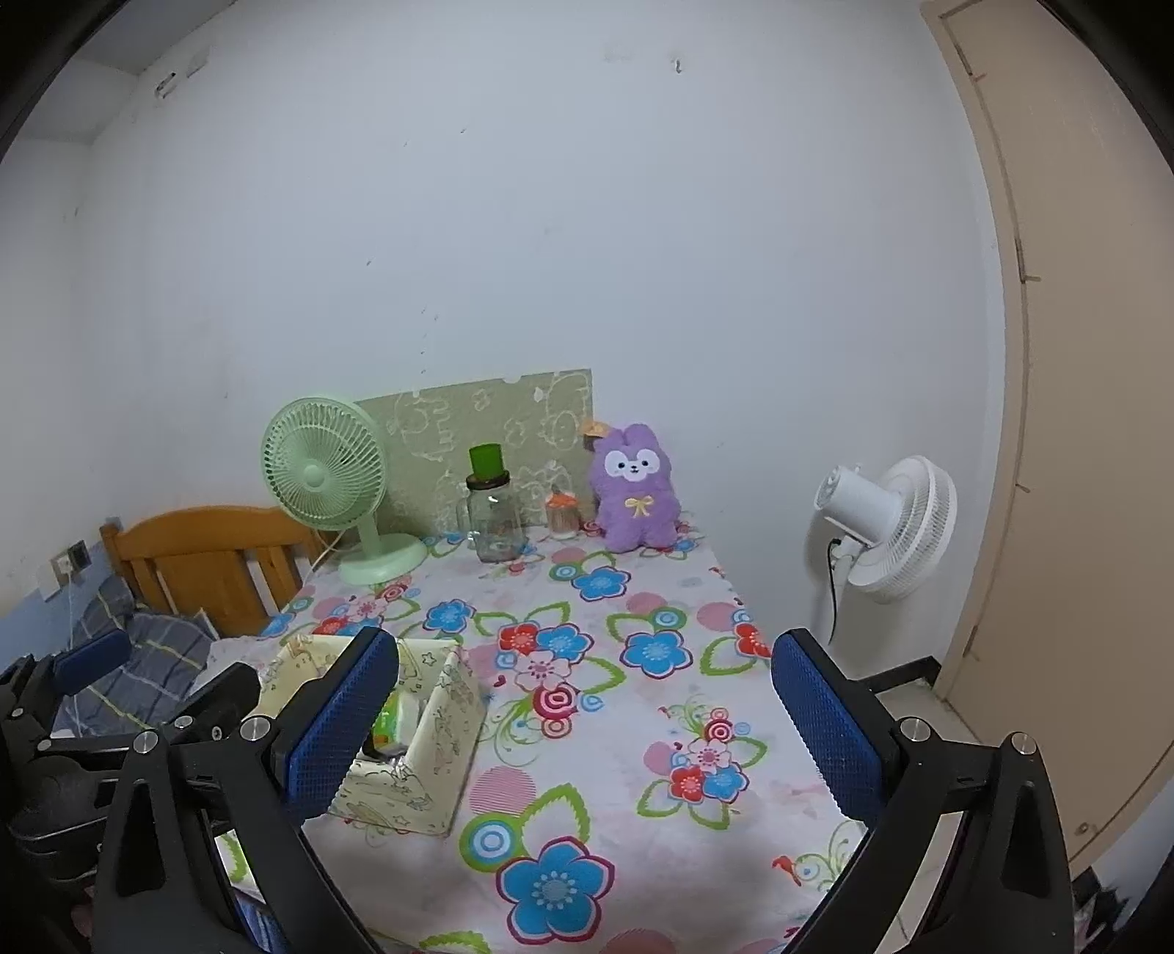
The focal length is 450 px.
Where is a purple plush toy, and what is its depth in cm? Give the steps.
Position in the image: (629, 468)
Edges: (596, 494), (670, 482)
Apparent span = √((670 - 596)² + (494 - 482)²) = 75 px
Actual span ≈ 12.2 cm
Depth = focal length × actual span / apparent span = 450 × 12.2 / 75 = 73.2 cm
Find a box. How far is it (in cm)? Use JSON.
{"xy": [413, 793], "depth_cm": 25.1}
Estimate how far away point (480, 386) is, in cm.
77.7
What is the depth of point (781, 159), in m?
0.622
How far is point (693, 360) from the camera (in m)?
0.773
